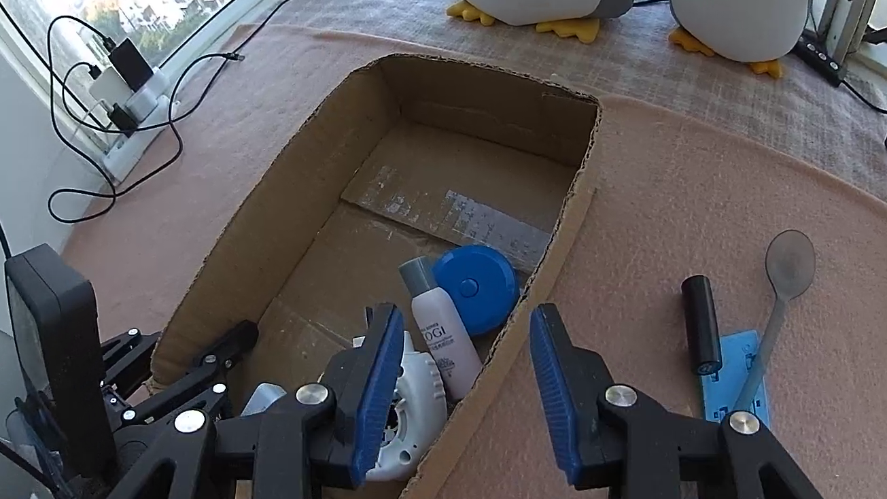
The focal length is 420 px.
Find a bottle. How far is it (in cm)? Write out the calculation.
Position in the image: (442, 328)
Opposite edges: (422, 335), (460, 318)
Size in pixels = √((460 - 422)² + (335 - 318)²) = 42 px
True size ≈ 2.0 cm
Distance = focal length · true size / size in pixels = 420 · 2.0 / 42 = 20.0 cm
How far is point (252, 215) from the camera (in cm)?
23.1
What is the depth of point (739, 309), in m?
0.192
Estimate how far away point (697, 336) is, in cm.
17.3
